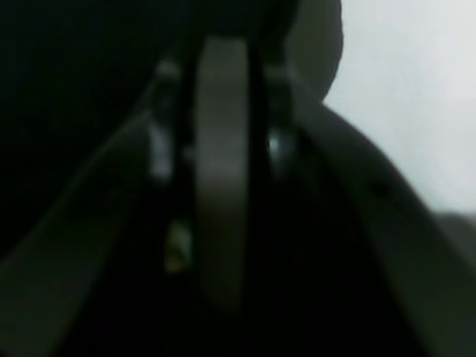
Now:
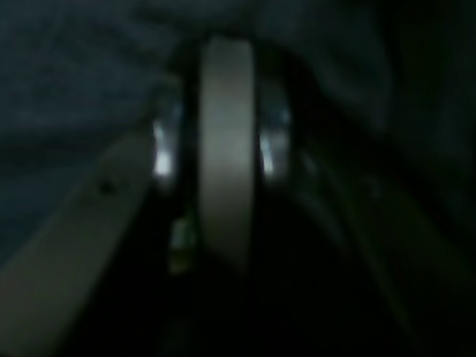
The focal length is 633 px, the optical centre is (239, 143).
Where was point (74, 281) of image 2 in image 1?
on the gripper
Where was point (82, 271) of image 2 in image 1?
on the gripper
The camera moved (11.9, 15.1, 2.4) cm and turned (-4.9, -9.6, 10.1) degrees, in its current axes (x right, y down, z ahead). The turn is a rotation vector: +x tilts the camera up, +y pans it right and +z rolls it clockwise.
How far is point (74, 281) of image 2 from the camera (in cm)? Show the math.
Match in image 1: it moves with the camera, so can't triangulate
Estimated depth ≈ 6.8 cm
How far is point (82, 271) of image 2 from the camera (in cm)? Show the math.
Match in image 1: it moves with the camera, so can't triangulate
Estimated depth ≈ 7.0 cm
